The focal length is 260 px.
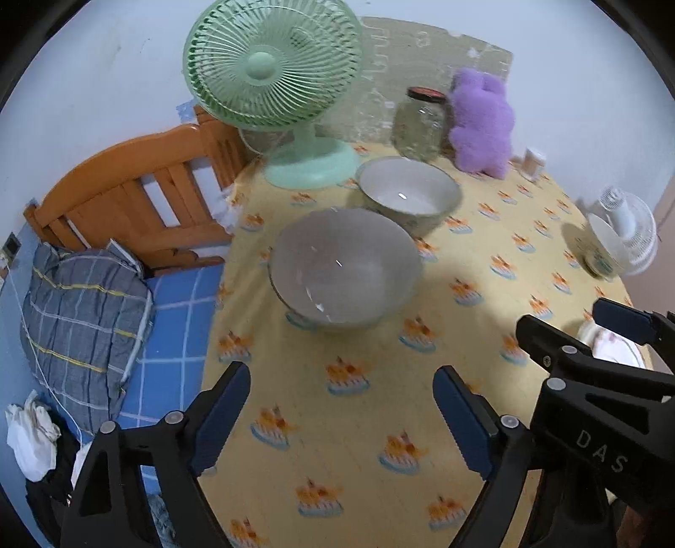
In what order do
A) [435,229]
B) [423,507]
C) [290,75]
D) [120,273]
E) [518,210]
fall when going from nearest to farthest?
1. [423,507]
2. [290,75]
3. [435,229]
4. [518,210]
5. [120,273]

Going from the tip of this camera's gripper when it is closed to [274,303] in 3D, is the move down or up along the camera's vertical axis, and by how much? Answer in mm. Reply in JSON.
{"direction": "up", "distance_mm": 25}

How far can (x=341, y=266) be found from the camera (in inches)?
10.08

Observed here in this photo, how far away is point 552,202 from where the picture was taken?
0.392m

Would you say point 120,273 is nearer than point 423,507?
No

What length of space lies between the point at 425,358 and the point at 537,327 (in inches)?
5.61

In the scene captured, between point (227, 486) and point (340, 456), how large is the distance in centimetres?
10.7

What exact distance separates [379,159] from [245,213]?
0.203 metres

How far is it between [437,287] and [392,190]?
139 mm

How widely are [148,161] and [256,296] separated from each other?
0.480 m

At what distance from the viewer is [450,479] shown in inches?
6.73

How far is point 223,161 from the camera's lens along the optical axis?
0.450 metres

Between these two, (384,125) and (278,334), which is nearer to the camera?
(278,334)

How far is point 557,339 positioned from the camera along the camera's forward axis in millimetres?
86

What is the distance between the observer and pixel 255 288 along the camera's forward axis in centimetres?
27.7

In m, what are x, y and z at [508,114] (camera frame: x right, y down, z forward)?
(0.318, -0.341, 0.322)

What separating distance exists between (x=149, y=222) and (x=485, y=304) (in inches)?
31.54

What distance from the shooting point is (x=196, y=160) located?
461 mm

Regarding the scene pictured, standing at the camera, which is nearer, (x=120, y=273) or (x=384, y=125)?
(x=384, y=125)

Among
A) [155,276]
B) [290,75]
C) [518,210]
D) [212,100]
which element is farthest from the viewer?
[155,276]

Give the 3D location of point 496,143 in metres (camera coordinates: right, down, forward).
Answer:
(0.288, -0.278, 0.354)

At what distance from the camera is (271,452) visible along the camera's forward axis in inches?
7.43

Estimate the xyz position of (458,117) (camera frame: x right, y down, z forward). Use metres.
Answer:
(0.221, -0.331, 0.364)

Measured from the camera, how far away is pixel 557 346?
8.6 centimetres

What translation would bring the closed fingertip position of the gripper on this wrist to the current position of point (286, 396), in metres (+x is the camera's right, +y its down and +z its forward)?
(-0.048, 0.057, 0.087)

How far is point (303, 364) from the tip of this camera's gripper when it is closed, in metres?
0.113

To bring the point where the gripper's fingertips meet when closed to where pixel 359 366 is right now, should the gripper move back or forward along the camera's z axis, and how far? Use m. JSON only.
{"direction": "forward", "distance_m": 0.102}
